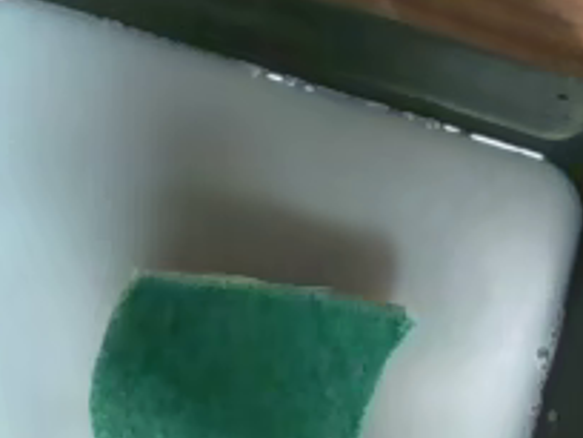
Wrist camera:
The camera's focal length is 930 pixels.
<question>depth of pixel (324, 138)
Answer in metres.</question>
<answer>0.24</answer>
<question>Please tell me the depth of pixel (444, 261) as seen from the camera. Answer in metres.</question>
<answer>0.24</answer>
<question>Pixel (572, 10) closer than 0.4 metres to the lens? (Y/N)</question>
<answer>Y.</answer>
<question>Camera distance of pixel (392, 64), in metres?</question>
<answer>0.23</answer>
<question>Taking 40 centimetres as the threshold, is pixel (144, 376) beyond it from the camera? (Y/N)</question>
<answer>N.</answer>
